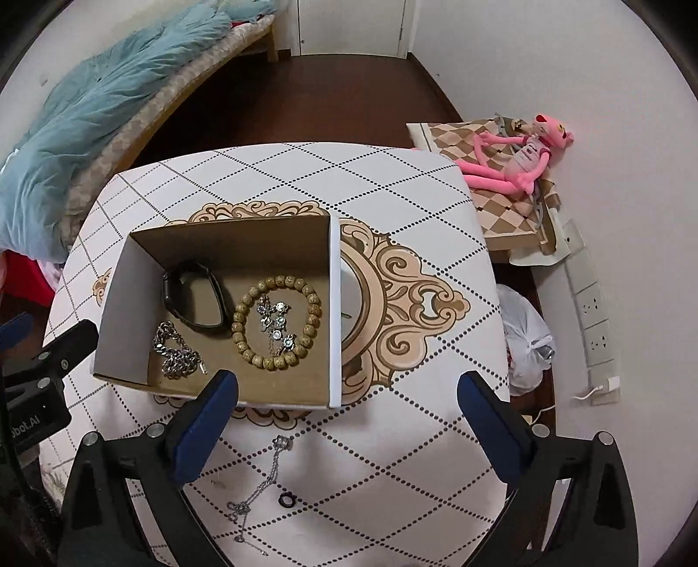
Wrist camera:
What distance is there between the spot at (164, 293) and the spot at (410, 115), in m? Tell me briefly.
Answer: Roughly 1.396 metres.
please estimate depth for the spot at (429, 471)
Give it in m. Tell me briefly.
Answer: Around 0.173 metres.
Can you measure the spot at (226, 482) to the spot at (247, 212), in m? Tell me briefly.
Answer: Roughly 0.258 metres.
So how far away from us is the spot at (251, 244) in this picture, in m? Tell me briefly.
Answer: Roughly 0.196 metres.
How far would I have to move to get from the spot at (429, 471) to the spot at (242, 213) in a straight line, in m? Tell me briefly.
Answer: I get 0.300 metres.
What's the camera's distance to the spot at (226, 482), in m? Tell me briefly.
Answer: That's 0.163 metres.
